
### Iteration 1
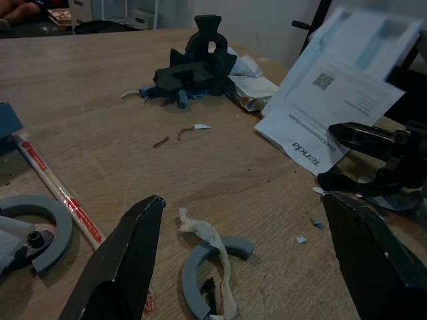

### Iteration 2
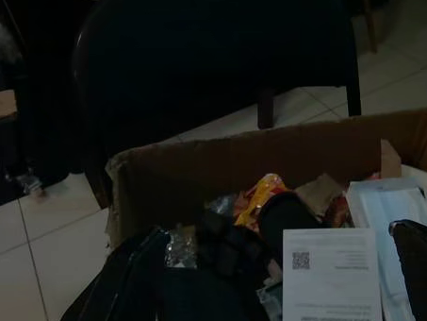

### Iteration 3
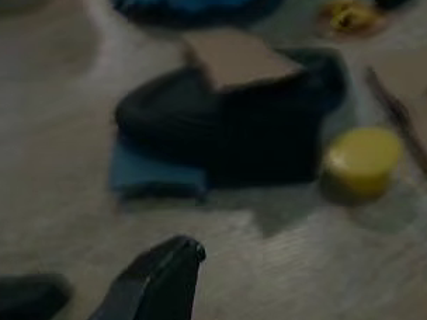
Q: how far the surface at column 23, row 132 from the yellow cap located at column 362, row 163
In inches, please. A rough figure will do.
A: 8 in
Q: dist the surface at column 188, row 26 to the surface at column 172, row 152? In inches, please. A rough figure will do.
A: 7 in
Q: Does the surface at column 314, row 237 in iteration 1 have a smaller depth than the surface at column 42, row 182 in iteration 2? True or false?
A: true
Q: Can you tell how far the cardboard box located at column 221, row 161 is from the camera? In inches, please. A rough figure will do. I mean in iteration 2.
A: 21 in
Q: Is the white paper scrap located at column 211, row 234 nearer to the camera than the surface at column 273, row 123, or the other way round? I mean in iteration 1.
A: the white paper scrap located at column 211, row 234
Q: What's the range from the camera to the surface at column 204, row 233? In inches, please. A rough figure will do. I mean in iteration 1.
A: 8 in
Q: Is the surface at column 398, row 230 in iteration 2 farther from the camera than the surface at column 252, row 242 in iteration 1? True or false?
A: false
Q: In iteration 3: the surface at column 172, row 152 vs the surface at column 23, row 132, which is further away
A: the surface at column 23, row 132
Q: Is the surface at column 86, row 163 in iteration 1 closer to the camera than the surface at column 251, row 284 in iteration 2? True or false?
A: true
